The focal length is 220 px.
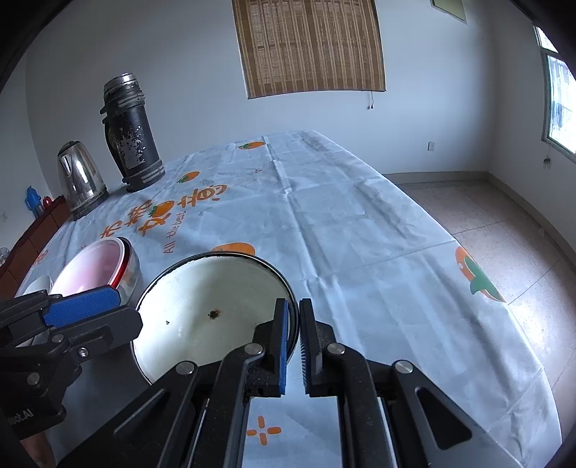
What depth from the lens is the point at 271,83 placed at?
1377 millimetres

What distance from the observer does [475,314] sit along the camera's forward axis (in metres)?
0.13

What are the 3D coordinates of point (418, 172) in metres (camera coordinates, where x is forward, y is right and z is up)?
(1.960, 1.360, 0.793)

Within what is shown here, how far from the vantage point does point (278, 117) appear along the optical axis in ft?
5.06

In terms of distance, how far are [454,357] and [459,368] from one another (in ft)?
0.03

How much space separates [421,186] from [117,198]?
7.976 ft

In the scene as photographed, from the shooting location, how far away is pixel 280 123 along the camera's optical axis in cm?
157.8

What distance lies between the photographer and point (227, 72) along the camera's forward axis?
48.68 inches

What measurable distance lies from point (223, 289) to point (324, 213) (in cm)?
16.4

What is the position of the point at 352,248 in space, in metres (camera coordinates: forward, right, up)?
(0.215, 0.062, -0.001)

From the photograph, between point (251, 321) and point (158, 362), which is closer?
point (158, 362)

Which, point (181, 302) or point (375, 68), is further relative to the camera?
point (375, 68)

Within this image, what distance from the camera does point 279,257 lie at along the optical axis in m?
0.22

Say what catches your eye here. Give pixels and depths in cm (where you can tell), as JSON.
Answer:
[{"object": "steel kettle", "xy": [80, 179]}, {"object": "tablecloth", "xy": [360, 230], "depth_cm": 23.7}, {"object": "tiled floor", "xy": [504, 230]}]

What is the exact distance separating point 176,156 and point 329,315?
1917mm

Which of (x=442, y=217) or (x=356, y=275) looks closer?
(x=356, y=275)

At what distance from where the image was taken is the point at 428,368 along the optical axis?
4.51 inches

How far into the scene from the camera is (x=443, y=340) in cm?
12.7
